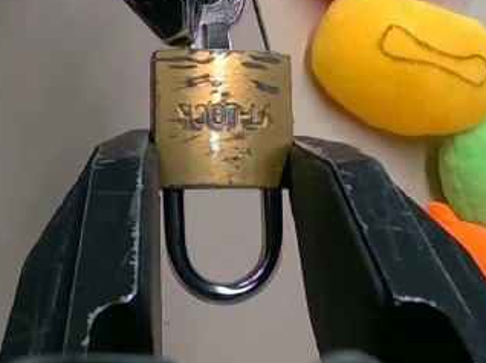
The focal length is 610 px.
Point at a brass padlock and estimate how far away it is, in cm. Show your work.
Position in the image: (220, 101)
Endpoints: (152, 118), (292, 118)
Apparent size = 292 - 152 = 140 px
Actual size ≈ 2.7 cm
Depth = focal length · actual size / apparent size = 610 · 2.7 / 140 = 11.8 cm
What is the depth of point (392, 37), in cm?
29.2
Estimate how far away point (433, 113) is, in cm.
30.0
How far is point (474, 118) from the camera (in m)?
0.308
